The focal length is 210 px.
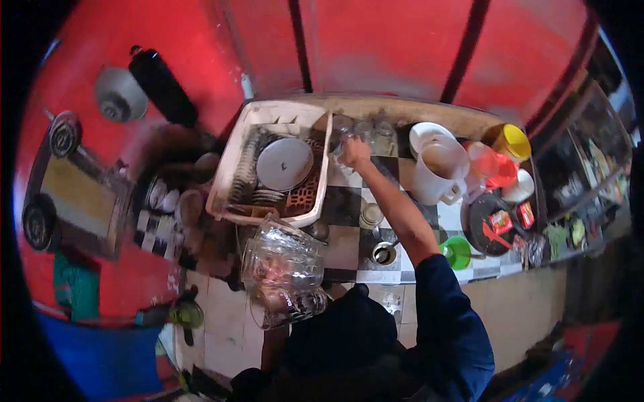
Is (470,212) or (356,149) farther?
(470,212)

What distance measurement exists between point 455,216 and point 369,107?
511mm

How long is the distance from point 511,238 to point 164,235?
165.5 centimetres

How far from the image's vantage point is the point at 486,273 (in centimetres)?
54.5

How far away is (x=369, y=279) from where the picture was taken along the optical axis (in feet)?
1.948

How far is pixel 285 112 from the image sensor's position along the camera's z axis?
2.422 feet

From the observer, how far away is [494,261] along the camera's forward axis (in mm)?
539

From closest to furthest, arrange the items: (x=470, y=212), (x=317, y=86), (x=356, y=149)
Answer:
(x=356, y=149) < (x=470, y=212) < (x=317, y=86)

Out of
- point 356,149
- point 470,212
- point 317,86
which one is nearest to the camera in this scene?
point 356,149

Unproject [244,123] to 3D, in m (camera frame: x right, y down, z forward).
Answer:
(-0.319, -0.260, 0.684)

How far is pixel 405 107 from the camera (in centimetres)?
69.2

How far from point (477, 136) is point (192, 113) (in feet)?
4.211

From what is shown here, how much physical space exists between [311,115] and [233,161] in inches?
12.65

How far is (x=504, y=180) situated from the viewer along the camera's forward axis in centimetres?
55.9

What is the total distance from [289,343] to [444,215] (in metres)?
0.635

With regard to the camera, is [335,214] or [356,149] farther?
[335,214]

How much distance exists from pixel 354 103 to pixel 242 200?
1.758ft

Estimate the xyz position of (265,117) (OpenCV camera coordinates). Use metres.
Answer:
(-0.258, -0.307, 0.755)

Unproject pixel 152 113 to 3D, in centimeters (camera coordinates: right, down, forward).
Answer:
(-94.4, -42.9, 71.9)

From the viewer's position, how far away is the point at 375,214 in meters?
0.642

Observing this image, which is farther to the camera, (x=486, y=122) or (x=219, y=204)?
(x=486, y=122)

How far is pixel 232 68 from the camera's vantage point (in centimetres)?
57.4

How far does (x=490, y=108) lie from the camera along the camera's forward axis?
0.666m
